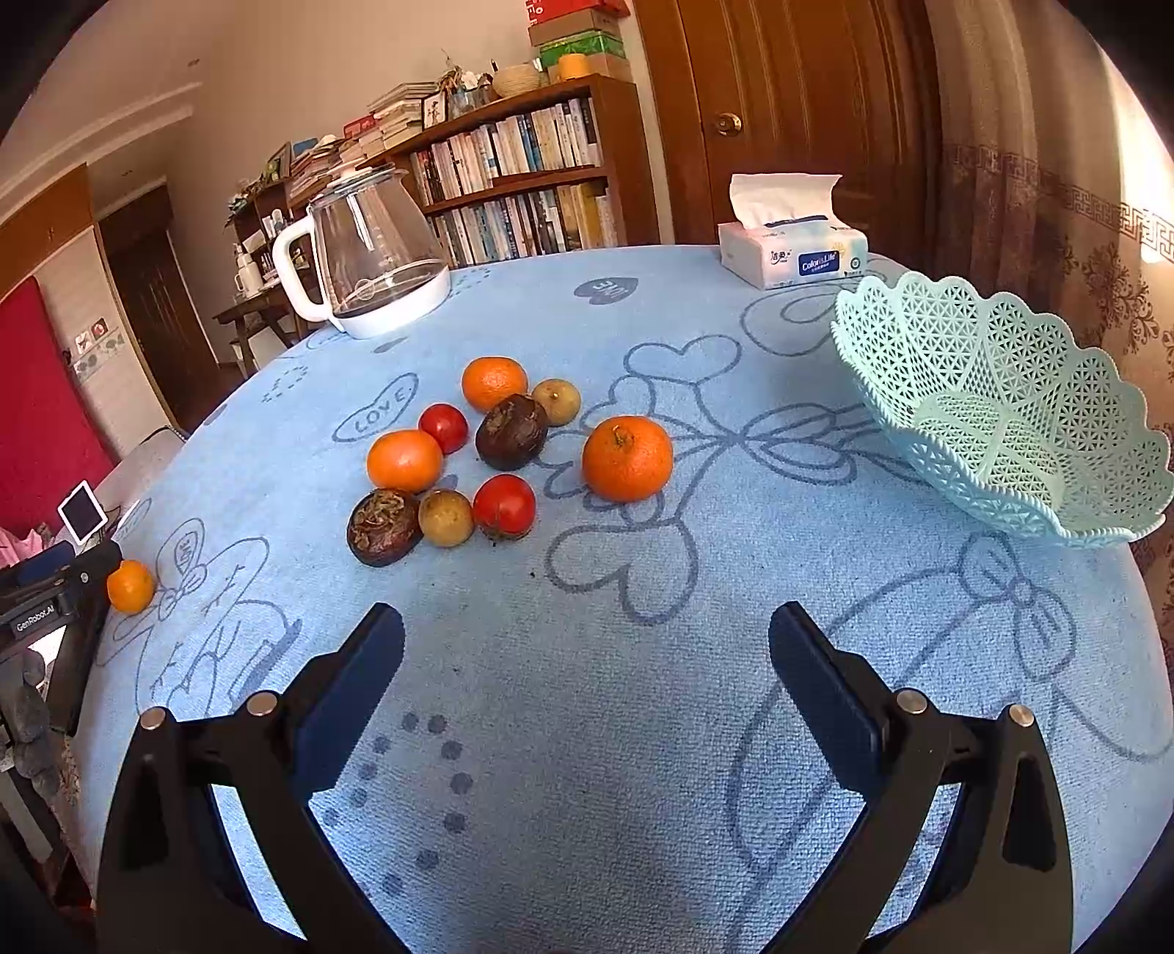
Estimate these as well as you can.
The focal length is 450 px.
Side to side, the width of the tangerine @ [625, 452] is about 4 cm.
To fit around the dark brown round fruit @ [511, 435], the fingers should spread 4 cm.
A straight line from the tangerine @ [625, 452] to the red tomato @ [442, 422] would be 12 cm long.
